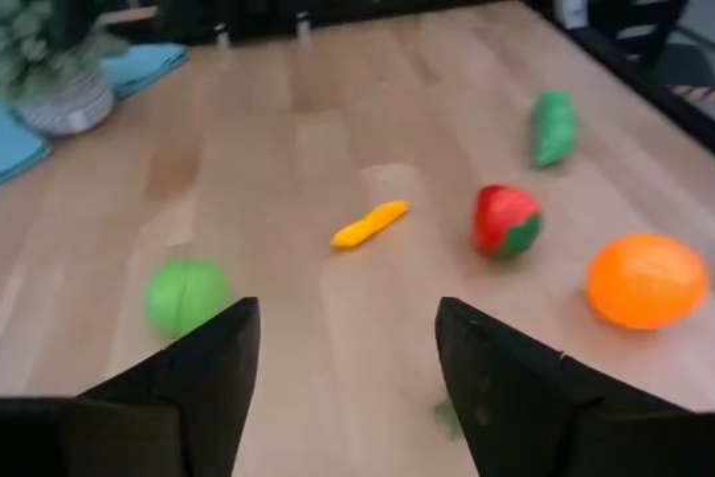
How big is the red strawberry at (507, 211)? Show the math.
Physical size ≈ 4.6 cm
Edge pixels: (507, 186), (507, 257)
Size in pixels = 257 − 186 = 71 px
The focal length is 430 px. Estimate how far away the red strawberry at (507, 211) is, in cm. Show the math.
Depth = focal length × physical size / size in pixels = 430 × 4.6 / 71 = 27.9 cm
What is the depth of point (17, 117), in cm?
46.1
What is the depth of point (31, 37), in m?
0.363
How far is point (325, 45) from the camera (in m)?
0.531
